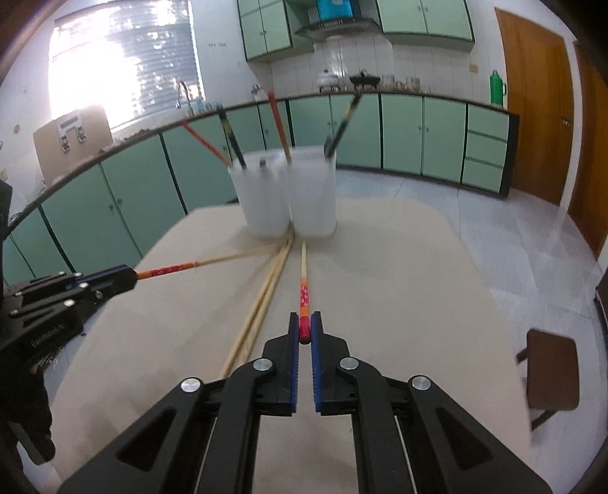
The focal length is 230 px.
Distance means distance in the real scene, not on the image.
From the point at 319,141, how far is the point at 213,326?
2215 mm

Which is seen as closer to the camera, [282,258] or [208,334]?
[208,334]

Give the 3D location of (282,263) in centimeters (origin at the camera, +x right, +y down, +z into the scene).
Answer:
(-2.9, 0.6, 30.6)

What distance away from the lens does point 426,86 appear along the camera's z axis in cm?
156.8

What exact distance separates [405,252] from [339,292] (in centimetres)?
11.5

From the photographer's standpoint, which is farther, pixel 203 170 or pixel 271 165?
pixel 203 170

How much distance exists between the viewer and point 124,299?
0.291 metres

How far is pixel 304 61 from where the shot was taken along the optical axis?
6.533 ft

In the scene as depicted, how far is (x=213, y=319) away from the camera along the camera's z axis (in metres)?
0.249

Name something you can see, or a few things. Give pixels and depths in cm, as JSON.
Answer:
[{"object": "table", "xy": [399, 288], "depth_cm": 24.9}]

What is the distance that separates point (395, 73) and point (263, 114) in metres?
1.391

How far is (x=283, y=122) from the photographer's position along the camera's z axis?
6.578 feet

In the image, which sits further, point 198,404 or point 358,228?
point 358,228

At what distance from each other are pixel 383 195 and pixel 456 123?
891mm

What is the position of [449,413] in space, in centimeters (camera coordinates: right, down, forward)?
(4.2, 4.5, 4.6)

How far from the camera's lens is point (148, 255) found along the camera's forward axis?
1.267ft

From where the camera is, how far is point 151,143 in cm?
105.1

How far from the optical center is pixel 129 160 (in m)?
0.968
